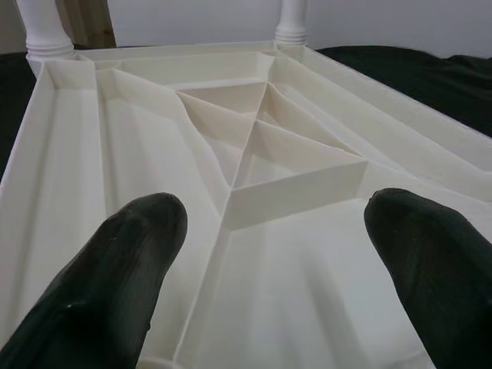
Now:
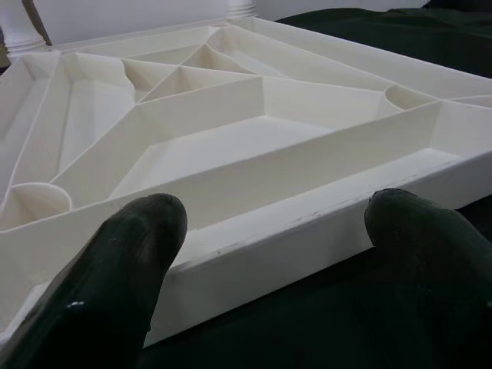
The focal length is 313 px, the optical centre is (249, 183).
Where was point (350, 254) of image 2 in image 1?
out of view
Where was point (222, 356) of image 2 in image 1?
out of view
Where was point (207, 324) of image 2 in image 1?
out of view
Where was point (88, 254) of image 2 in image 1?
on the gripper
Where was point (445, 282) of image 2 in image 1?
on the gripper
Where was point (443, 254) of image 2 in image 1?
on the gripper
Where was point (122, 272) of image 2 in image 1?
on the gripper
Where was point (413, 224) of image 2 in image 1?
on the gripper
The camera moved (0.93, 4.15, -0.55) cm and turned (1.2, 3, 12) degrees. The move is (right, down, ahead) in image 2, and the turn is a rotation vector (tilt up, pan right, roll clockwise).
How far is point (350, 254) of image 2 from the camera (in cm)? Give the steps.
In image 1: out of view, so can't triangulate
Depth ≈ 13.3 cm
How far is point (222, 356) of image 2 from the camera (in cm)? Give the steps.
In image 1: out of view, so can't triangulate
Depth ≈ 10.9 cm
